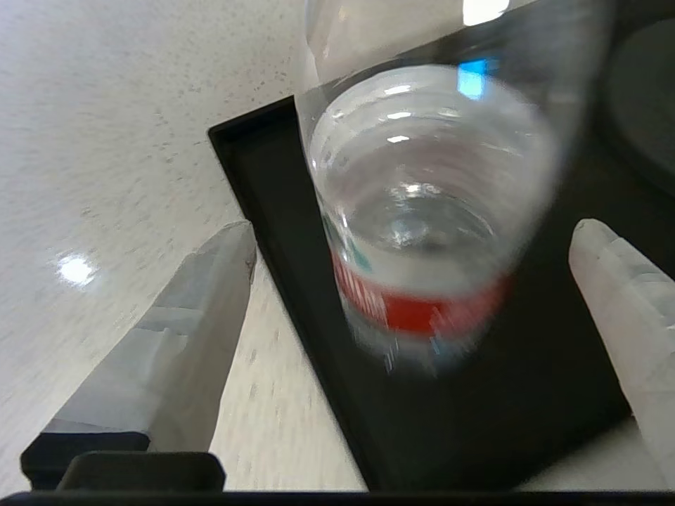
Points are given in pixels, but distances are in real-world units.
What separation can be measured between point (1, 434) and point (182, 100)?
0.237 meters

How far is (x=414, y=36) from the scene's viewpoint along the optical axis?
35.0 centimetres

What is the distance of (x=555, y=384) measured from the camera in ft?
0.695

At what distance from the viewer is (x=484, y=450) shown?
0.202 metres

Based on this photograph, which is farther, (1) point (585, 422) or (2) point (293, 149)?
(2) point (293, 149)

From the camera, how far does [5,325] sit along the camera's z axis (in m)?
0.272

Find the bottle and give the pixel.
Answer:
[425, 209]

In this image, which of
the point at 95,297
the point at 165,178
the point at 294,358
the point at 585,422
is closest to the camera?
the point at 585,422

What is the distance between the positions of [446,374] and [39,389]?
0.696ft

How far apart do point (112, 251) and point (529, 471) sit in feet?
0.852

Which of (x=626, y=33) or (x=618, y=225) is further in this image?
(x=626, y=33)

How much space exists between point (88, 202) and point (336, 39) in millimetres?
217

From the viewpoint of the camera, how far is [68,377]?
0.251 m

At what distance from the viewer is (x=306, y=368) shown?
0.236 metres

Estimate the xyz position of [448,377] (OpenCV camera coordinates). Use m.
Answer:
(0.055, 0.061, 0.221)

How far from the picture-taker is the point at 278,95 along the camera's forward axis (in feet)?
1.104

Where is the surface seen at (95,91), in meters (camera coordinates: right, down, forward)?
(-0.184, -0.123, 0.363)

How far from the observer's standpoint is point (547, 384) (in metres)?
0.213
